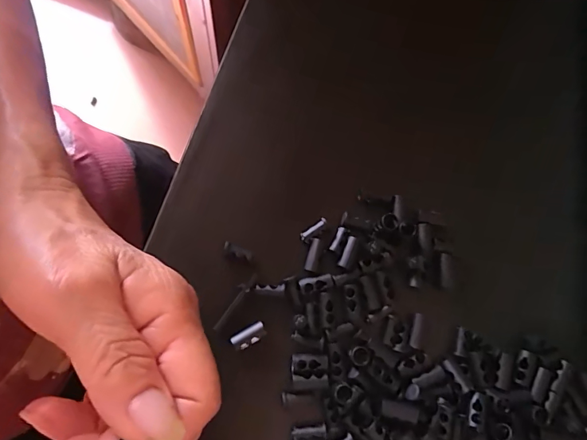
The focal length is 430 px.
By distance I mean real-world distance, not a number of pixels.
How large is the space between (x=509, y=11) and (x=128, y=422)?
0.364 m

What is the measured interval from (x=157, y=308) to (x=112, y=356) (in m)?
0.023

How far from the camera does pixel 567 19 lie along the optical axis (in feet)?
1.038

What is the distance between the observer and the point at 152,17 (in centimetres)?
85.6

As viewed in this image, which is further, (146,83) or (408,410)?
(146,83)

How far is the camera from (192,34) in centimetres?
74.5

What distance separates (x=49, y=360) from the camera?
341 millimetres

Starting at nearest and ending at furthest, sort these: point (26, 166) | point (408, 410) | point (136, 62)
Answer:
point (26, 166) < point (408, 410) < point (136, 62)

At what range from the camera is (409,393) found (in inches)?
8.47

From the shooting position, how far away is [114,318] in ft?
0.482

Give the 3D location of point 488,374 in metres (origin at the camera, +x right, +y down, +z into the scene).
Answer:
(0.102, 0.081, 0.224)

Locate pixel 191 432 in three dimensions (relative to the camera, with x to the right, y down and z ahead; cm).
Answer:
(-3.7, 7.6, 15.5)

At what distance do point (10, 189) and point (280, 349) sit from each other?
0.463 ft

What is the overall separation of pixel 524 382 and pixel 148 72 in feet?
3.827

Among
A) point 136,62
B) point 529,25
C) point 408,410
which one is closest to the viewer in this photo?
point 408,410

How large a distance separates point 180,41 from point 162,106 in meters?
0.412

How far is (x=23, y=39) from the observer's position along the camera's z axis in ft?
0.761

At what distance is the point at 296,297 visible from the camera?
8.91 inches

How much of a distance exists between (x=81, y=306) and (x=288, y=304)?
0.350 ft

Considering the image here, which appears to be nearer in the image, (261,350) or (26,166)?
(26,166)

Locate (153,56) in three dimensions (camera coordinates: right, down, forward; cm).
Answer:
(-36.1, -42.1, 111.4)

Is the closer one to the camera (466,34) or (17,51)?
(17,51)

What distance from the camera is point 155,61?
3.678 ft
